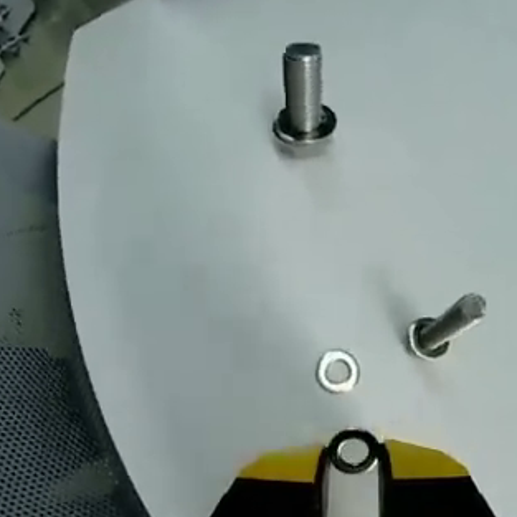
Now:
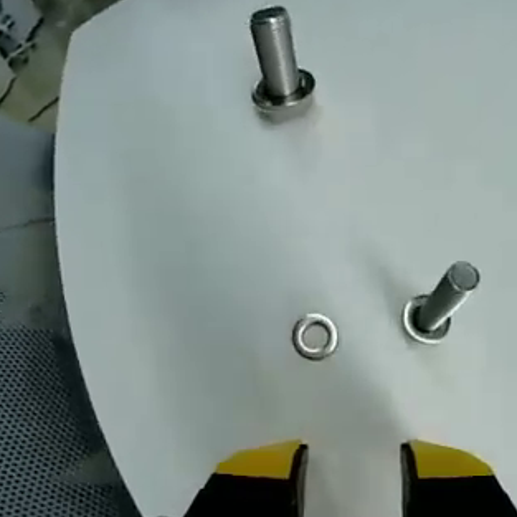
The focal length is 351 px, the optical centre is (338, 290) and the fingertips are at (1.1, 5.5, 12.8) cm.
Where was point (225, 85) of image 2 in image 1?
[242, 110]
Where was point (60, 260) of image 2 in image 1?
[65, 275]
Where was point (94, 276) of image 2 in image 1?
[104, 294]
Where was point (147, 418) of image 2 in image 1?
[158, 434]
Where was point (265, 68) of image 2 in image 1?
[290, 103]
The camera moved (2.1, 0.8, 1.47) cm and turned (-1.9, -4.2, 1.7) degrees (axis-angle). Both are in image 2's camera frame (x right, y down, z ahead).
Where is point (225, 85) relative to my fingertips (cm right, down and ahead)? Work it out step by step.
Same point in image 1: (242, 110)
Lens distortion: too large to triangulate
Depth by eye ~ 20.1 cm
Right of the camera ~ -7.7 cm
Down from the camera ~ -14.1 cm
From the fingertips = (right, down, depth) - fingertips = (-7.7, -14.1, 20.1) - (1.1, 5.5, 12.8) = (-8.8, -19.6, 7.3) cm
Is that point where the fingertips would close? no
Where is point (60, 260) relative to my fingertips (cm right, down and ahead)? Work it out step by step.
Same point in image 1: (65, 275)
Lens distortion: too large to triangulate
Depth by eye ~ 16.7 cm
Right of the camera ~ -17.3 cm
Down from the camera ~ -1.9 cm
From the fingertips = (right, down, depth) - fingertips = (-17.3, -1.9, 16.7) - (1.1, 5.5, 12.8) = (-18.4, -7.4, 3.9) cm
Is that point where the fingertips would close? no
